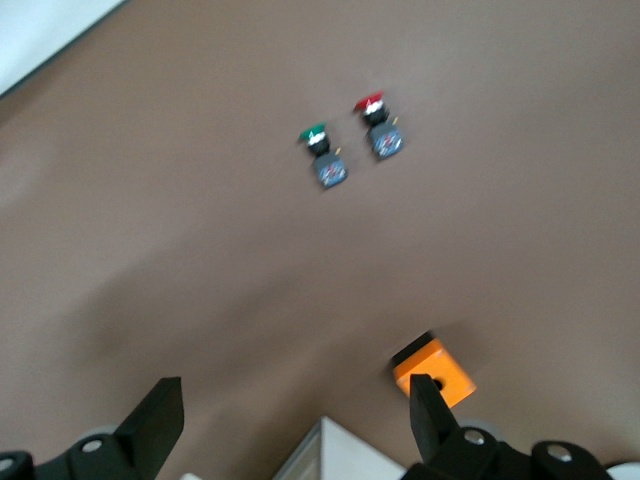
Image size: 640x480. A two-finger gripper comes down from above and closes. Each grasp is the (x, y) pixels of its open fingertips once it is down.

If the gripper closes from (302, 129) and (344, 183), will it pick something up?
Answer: Yes

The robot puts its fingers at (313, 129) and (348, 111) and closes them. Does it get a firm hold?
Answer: No

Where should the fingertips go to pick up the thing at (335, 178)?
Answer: [[306, 165], [342, 147]]

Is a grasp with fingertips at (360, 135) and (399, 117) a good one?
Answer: Yes

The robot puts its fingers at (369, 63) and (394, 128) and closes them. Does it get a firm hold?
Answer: No

